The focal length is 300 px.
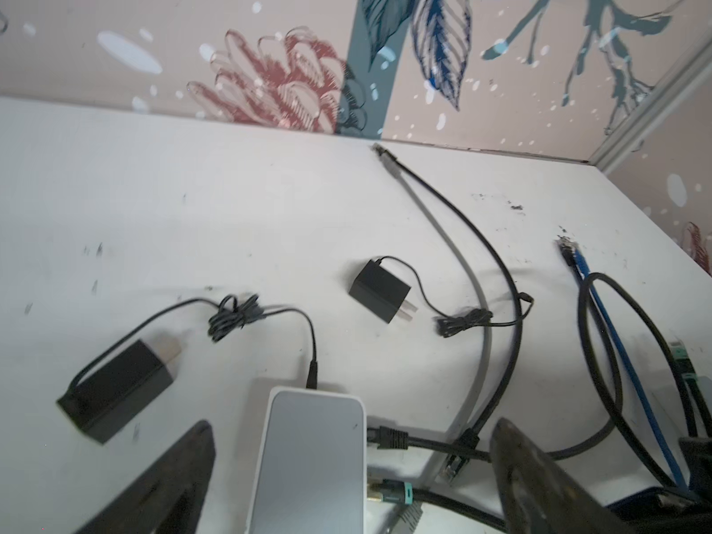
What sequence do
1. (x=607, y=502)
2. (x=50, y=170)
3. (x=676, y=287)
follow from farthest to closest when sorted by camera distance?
(x=676, y=287) → (x=50, y=170) → (x=607, y=502)

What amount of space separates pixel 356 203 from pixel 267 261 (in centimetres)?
14.4

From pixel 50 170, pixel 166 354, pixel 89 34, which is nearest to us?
pixel 166 354

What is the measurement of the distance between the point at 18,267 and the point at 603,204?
2.705 feet

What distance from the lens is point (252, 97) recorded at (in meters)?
0.44

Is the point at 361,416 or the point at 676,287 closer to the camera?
the point at 361,416

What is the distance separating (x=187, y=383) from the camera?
0.713ft

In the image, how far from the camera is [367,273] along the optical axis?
290 millimetres

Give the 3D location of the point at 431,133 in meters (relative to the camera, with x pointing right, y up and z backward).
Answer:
(0.143, 0.237, -0.568)

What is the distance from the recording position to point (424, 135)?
0.57 metres

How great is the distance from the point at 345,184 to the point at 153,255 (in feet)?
0.78

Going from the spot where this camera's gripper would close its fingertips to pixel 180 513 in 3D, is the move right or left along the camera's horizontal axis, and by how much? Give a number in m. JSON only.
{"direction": "left", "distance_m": 0.044}

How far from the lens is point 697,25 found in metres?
0.54

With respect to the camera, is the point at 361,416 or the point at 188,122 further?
the point at 188,122

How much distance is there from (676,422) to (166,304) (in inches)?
20.04

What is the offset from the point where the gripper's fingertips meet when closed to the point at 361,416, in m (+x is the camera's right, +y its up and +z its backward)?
(0.007, -0.051, -0.121)

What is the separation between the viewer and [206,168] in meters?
0.35

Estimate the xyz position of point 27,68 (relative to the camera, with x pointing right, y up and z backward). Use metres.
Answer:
(-0.396, 0.224, -0.347)

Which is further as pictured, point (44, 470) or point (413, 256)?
point (413, 256)

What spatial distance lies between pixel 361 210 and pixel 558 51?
0.46 metres

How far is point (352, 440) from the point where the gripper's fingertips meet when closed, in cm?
12.7

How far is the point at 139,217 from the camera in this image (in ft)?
0.94

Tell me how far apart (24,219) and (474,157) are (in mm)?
609

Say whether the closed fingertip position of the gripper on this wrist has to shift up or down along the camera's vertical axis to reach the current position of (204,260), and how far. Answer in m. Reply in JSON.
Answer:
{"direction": "up", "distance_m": 0.054}

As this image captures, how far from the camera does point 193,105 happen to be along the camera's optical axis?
0.42m

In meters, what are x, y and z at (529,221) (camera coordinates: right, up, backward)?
(0.272, 0.067, -0.474)

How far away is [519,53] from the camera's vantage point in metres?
0.50
